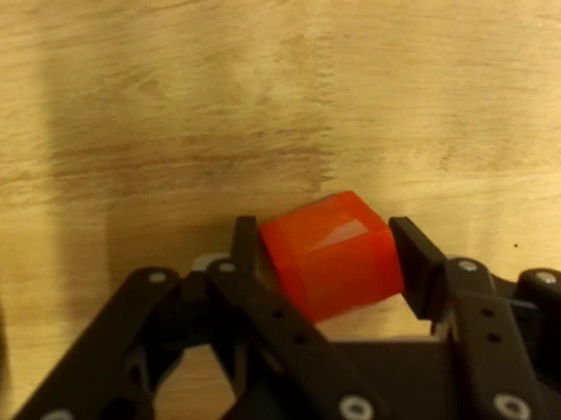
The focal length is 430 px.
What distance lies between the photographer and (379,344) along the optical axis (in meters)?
0.098

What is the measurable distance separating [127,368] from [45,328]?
0.092 m

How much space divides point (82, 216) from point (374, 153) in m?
0.113

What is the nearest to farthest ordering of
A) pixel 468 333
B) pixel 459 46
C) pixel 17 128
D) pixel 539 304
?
pixel 468 333, pixel 539 304, pixel 17 128, pixel 459 46

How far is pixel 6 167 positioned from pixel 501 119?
188 millimetres

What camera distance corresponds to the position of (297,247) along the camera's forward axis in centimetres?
14.2

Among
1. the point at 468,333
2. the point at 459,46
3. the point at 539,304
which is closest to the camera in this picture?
the point at 468,333

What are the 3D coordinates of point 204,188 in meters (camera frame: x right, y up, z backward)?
(-0.028, 0.008, -0.159)

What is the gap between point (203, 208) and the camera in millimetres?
160

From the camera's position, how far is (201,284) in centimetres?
12.0

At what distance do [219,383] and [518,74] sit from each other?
0.563ft

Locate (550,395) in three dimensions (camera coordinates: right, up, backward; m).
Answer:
(0.051, -0.035, -0.085)

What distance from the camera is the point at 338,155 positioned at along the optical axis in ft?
0.547

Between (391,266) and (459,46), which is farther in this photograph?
(459,46)

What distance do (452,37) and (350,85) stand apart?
4.3 centimetres

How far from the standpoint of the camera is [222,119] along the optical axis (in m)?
0.156

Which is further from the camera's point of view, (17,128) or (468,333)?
(17,128)

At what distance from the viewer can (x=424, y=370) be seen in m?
0.091

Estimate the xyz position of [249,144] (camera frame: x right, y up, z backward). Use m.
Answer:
(-0.012, 0.024, -0.159)

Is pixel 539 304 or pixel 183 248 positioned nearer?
pixel 539 304

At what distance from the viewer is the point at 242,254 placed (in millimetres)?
131

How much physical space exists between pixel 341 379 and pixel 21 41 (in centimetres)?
14.4

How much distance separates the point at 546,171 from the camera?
18.7 cm
